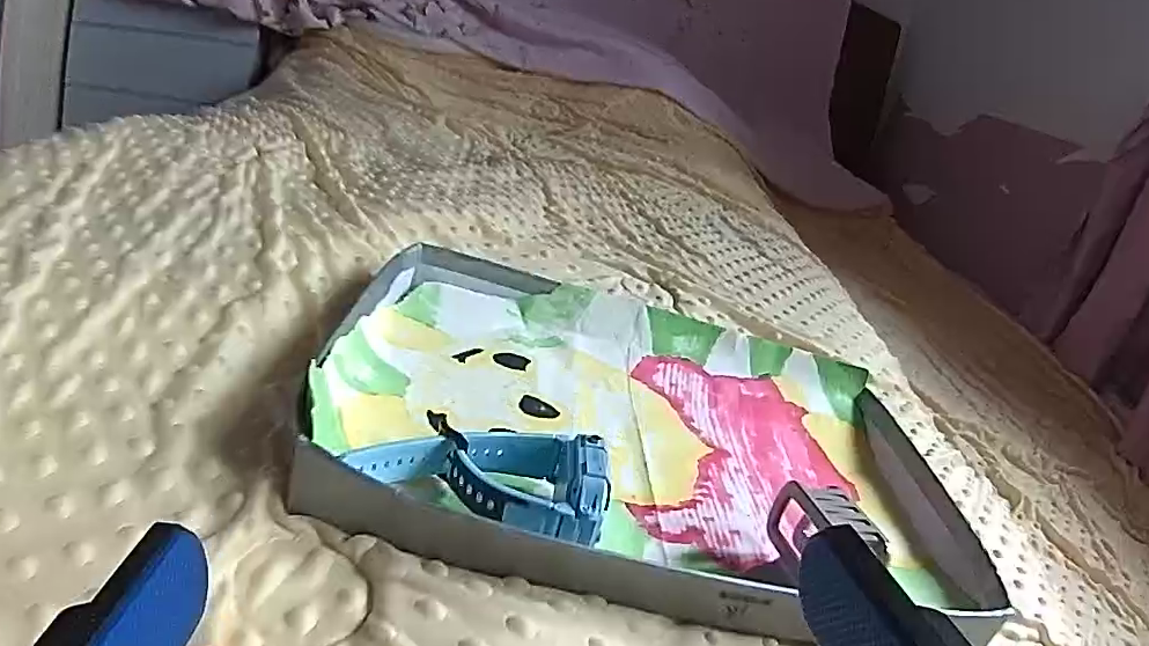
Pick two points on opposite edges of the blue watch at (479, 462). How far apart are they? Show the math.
Actual size ≈ 8.8 cm
Edges: (395, 442), (609, 495)
Size in the image = sqrt((609 - 395)^2 + (495 - 442)^2) = 220 px
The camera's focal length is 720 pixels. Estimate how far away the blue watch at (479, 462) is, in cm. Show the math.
Distance from the camera = focal length * actual size / size in the image = 720 * 8.8 / 220 = 28.8 cm
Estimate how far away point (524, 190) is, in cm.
74.2
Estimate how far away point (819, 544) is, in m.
0.101
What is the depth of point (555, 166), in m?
0.899
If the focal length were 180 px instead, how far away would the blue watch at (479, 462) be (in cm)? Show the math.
Distance from the camera = focal length * actual size / size in the image = 180 * 8.8 / 220 = 7.2 cm
